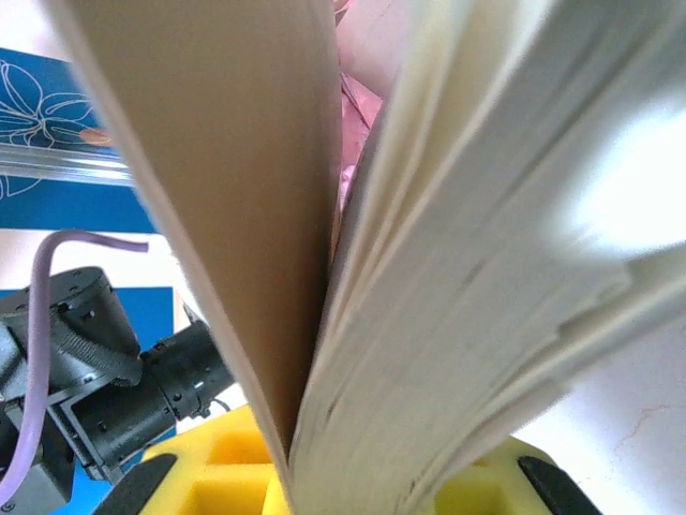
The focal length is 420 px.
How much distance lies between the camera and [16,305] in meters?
0.234

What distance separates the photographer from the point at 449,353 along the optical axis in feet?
0.171

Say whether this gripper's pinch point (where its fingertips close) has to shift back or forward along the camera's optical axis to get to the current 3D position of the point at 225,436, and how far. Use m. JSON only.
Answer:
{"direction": "back", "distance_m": 0.025}

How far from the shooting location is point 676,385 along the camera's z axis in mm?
195

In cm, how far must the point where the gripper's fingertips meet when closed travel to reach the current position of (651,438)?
19.4

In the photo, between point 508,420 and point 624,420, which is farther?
point 624,420

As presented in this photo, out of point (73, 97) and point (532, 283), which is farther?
point (73, 97)

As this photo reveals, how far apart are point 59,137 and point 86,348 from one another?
650mm

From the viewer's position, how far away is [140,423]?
0.267 m

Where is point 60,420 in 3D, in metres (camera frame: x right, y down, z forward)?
(-0.166, 0.096, 0.247)

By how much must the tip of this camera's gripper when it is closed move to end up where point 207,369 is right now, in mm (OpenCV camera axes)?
(-95, 45, 202)

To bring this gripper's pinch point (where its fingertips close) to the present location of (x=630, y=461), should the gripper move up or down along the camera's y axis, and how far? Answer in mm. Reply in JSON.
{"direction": "down", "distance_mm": 70}

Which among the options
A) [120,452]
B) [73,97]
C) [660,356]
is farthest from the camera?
[73,97]

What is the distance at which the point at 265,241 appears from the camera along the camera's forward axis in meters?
0.061

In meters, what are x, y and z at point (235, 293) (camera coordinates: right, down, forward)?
(-0.013, 0.004, 0.053)

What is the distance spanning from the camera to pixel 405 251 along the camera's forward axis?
50 millimetres

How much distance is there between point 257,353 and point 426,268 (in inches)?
0.97

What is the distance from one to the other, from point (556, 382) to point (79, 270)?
281mm

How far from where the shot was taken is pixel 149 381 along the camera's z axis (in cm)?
27.6

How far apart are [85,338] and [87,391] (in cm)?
3.4

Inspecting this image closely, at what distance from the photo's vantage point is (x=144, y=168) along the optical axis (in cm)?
4.1

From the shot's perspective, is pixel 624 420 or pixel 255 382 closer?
pixel 255 382

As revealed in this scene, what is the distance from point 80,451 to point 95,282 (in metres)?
0.105

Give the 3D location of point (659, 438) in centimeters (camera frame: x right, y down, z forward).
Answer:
(15.3, 8.7, 20.1)

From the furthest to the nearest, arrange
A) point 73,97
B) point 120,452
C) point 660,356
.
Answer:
1. point 73,97
2. point 120,452
3. point 660,356

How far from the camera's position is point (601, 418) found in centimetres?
22.4

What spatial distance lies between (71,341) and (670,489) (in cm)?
31.3
